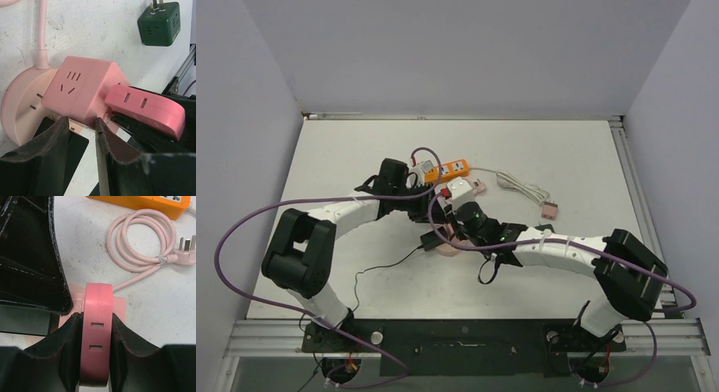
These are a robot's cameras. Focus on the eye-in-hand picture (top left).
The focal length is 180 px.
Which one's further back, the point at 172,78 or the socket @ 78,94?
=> point at 172,78
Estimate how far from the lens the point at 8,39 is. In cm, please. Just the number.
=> 16
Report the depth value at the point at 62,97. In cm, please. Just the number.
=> 15
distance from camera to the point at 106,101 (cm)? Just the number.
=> 14
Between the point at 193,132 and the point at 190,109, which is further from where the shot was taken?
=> point at 193,132
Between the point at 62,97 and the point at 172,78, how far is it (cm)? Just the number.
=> 50
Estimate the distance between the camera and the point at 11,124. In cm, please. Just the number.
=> 17
